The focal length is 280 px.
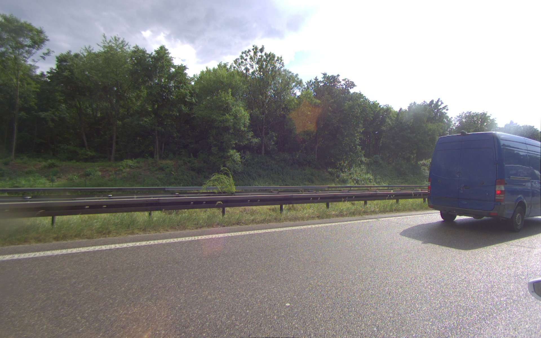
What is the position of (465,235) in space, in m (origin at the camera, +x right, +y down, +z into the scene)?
(4.70, 1.50, 6.74)

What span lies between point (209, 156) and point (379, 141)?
46198 millimetres

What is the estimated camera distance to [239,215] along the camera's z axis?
7.77 metres

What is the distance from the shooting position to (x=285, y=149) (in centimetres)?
5173

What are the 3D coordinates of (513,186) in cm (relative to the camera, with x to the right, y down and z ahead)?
(658, 40, 756)

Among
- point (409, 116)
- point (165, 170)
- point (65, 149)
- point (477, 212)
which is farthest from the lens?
point (409, 116)

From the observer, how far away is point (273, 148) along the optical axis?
147 feet

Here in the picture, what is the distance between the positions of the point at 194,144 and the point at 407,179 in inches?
1508

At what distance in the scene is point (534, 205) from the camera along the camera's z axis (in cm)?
829

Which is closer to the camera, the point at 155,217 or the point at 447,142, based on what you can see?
the point at 155,217

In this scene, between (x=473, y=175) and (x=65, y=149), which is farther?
(x=65, y=149)

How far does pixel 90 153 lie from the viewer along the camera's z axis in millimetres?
40256

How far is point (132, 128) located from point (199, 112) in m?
12.9

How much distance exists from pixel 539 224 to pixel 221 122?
28.2 m

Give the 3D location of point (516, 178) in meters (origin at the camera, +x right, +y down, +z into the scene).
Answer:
(6.69, 0.21, 7.62)

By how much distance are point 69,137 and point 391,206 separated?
5704cm

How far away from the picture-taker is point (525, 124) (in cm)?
7896

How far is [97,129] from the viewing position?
45.2m

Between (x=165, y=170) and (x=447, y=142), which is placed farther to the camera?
(x=165, y=170)

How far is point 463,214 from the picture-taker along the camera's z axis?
729 cm

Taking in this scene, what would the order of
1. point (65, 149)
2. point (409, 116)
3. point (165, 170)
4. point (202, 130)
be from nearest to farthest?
point (165, 170)
point (65, 149)
point (202, 130)
point (409, 116)

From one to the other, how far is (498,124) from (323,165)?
5434cm

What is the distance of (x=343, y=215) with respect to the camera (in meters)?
9.19
